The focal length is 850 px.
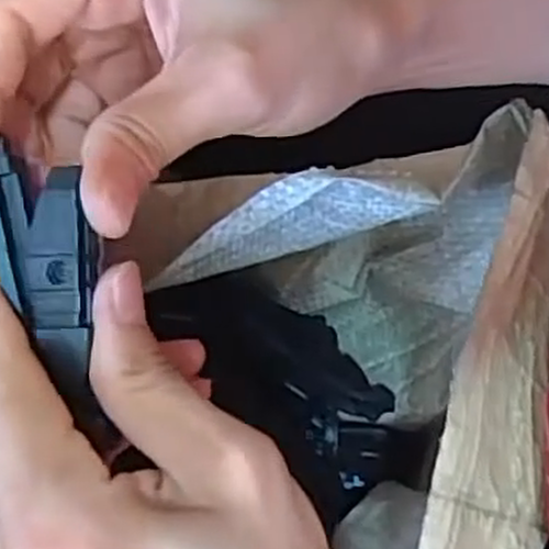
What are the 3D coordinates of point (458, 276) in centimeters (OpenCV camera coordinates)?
(8.3, 0.0, 39.4)

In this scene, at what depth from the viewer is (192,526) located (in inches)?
6.61

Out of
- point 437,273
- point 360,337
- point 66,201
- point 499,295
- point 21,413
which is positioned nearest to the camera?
point 21,413

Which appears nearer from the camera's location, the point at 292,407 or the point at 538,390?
the point at 538,390

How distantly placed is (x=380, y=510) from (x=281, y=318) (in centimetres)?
11.6

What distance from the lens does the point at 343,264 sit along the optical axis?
1.452ft

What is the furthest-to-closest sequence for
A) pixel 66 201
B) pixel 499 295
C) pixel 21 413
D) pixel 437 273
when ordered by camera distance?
pixel 437 273 > pixel 499 295 > pixel 66 201 > pixel 21 413

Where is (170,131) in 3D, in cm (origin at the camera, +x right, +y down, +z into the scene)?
(-2.5, -3.4, 20.1)

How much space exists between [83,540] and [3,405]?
0.104ft

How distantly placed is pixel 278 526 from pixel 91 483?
1.53 inches

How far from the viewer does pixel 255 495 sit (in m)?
0.176

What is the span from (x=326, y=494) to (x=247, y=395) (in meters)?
0.070

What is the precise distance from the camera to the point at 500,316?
0.306m

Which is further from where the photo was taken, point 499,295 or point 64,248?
point 499,295

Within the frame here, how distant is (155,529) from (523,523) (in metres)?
0.169

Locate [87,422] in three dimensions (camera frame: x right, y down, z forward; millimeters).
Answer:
(-42, 33, 191)

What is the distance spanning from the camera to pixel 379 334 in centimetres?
45.1

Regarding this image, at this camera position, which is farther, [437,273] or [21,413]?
[437,273]

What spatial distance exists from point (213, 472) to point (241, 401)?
0.759 feet

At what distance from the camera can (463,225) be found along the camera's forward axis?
401 mm

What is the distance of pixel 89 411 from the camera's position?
0.192m

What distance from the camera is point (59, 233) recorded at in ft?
0.630

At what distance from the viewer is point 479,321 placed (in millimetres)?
302
